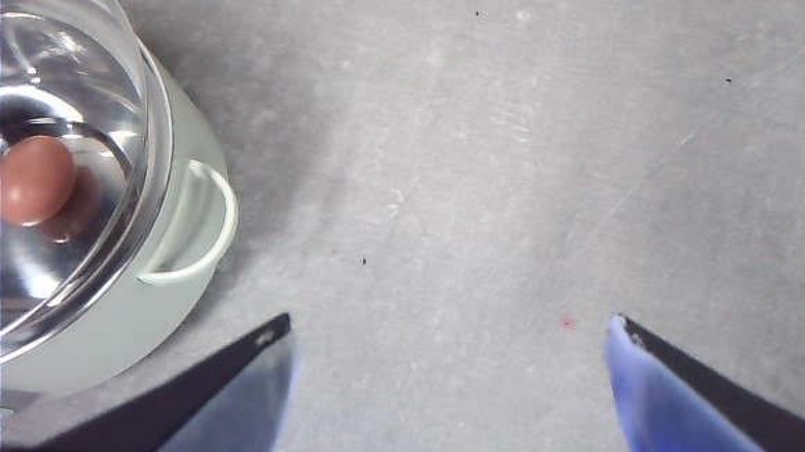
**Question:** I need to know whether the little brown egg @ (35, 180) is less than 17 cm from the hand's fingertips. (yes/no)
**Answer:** no

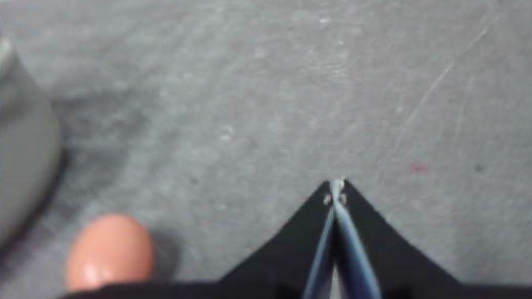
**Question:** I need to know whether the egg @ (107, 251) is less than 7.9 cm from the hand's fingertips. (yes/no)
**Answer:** no

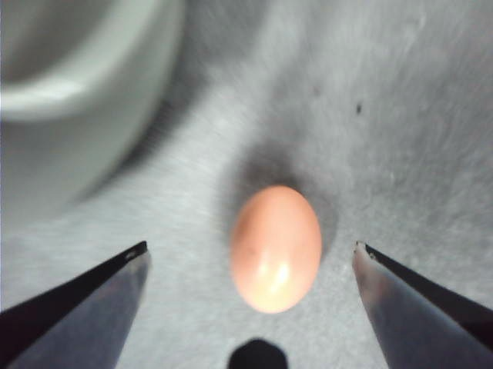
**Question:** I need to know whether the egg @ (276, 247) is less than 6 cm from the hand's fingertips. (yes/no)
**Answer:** yes

